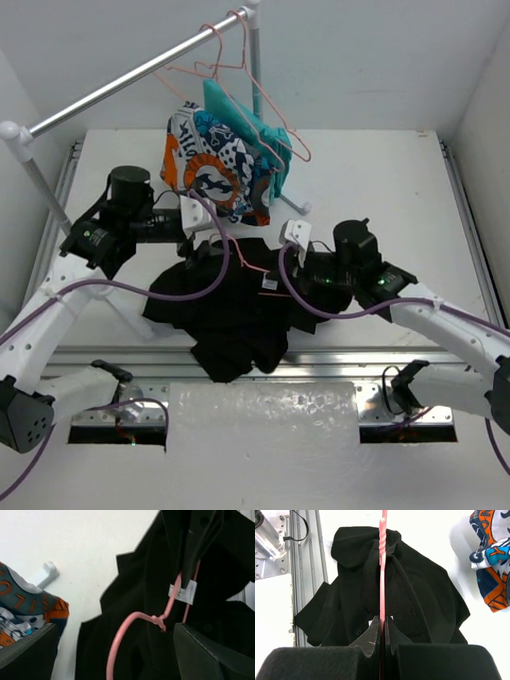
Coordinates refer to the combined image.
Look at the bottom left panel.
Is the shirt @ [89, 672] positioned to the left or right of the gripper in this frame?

left

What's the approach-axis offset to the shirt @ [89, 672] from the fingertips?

around 0.085 metres

